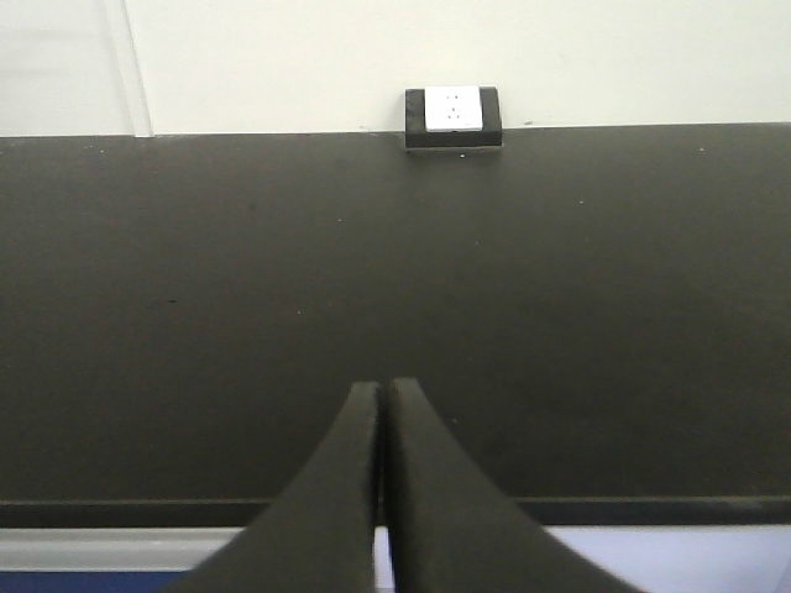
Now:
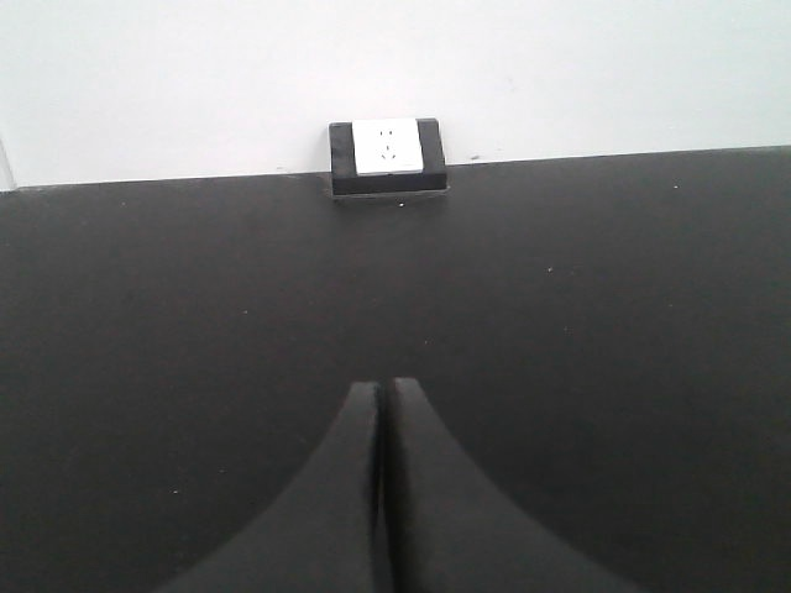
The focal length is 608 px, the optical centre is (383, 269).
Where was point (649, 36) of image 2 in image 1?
[687, 19]
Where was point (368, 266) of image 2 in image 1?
[433, 196]
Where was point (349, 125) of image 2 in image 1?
[421, 91]
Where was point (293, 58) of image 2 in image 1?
[379, 33]
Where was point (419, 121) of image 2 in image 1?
[481, 89]
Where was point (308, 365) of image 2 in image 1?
[385, 253]
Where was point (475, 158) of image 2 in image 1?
[528, 123]
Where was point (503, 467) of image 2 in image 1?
[525, 314]
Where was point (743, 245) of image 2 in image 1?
[750, 192]
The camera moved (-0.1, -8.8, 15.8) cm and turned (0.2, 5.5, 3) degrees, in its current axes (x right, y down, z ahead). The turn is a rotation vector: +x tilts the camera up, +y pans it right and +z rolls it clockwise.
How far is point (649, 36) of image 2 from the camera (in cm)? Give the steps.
Match in image 1: (687, 19)
Lens distortion: small
Without the rotation = (687, 19) rotated by (-0.2, -5.5, -3) degrees = (604, 18)
Disparity in x = 604 − 649 = -45 px
Pixels from centre = 604 − 383 = 221 px
Depth = (focal length × move right − pixels from centre × move ahead) ÷ disparity = (608 × (-0.1) − 221 × 15.8) ÷ (-45) = (-60.8 − 3491.8) ÷ (-45) = -3552.6 ÷ (-45) = 78.9 cm
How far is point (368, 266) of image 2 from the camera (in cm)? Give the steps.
Match in image 1: (433, 196)
Lens distortion: small
Without the rotation = (433, 196) rotated by (-0.2, -5.5, -3) degrees = (371, 197)
Disparity in y = 197 − 266 = -69 px
Pixels from centre = 197 − 269 = -72 px
Depth = (focal length × move down − pixels from centre × move ahead) ÷ disparity = (608 × (-8.8) − (-72) × 15.8) ÷ (-69) = (-5350.4 − (-1137.6)) ÷ (-69) = -4212.8 ÷ (-69) = 61.1 cm
